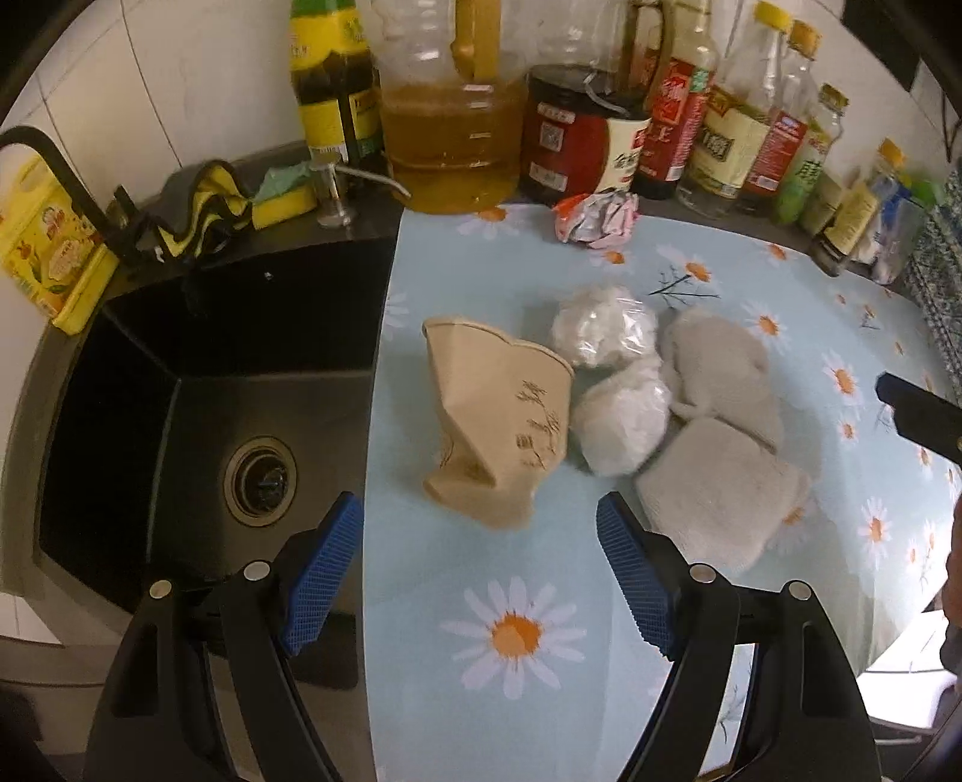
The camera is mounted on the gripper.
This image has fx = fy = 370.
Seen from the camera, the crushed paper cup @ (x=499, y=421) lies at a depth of 14.3 cm.
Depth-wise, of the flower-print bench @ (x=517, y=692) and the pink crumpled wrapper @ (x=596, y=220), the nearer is the flower-print bench.
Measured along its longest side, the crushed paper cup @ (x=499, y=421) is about 8.0 cm.
